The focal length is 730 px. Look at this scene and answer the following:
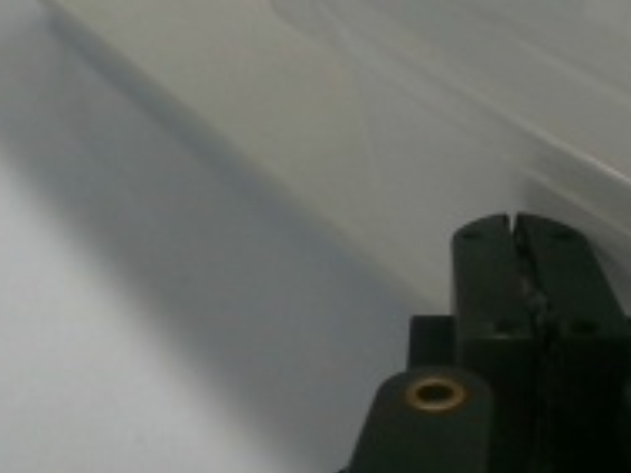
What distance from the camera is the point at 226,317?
0.580 feet

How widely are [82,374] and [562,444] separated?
128 millimetres

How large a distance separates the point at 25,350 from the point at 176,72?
8.2 cm

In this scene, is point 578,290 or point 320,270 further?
point 320,270

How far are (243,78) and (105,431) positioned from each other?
96 mm

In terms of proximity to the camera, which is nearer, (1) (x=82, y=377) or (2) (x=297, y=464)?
(2) (x=297, y=464)

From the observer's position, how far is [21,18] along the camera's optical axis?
266mm

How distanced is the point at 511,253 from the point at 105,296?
12.3 cm

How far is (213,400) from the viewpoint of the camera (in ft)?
0.540

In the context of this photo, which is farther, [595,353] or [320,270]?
[320,270]

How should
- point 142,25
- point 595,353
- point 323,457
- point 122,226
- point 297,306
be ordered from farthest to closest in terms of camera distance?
1. point 142,25
2. point 122,226
3. point 297,306
4. point 323,457
5. point 595,353

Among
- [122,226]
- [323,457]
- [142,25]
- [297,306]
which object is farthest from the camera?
[142,25]

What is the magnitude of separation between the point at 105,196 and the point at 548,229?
0.144 metres

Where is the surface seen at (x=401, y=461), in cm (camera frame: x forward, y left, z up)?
(6.1, -0.7, -1.9)

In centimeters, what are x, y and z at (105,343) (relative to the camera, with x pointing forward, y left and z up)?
(17.9, 4.7, -2.5)

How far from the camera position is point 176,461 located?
0.519ft

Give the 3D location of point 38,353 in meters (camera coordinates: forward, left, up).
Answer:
(0.181, 0.062, -0.027)

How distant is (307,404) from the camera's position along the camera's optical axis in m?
0.159

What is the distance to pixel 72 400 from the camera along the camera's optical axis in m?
0.172

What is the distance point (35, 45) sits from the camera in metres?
0.255

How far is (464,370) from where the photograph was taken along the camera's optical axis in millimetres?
72

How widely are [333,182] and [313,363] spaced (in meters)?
0.043

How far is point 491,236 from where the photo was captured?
95mm
